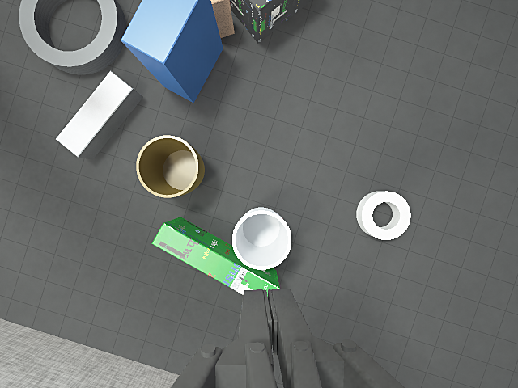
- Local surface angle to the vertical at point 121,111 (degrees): 0
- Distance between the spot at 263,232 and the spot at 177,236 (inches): 4.2
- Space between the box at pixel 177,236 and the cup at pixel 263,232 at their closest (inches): 0.4
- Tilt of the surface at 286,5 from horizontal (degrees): 90
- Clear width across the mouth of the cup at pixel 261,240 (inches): 1.9
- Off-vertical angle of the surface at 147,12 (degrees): 90
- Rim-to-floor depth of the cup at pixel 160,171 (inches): 2.3
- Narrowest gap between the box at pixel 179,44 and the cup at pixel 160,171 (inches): 2.0
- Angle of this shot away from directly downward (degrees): 1
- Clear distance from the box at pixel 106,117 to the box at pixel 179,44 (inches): 1.1
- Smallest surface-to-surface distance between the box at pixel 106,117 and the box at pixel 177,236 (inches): 4.9
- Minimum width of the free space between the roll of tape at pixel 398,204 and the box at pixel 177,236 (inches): 4.5
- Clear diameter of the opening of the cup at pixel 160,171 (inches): 2.2
